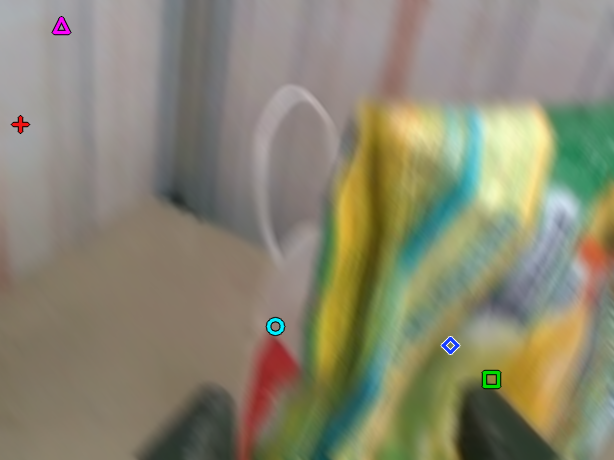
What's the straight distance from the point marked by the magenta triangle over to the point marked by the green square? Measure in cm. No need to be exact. The distance is about 64 cm.
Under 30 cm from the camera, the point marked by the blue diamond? yes
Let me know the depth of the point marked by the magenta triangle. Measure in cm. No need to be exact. That's 67 cm.
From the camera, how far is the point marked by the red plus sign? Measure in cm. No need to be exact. About 68 cm from the camera.
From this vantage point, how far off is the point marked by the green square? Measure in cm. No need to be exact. I'd say 14 cm.
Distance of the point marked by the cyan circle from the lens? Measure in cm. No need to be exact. Estimated at 39 cm.
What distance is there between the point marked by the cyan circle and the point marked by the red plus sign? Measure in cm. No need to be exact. Best guess: 42 cm.
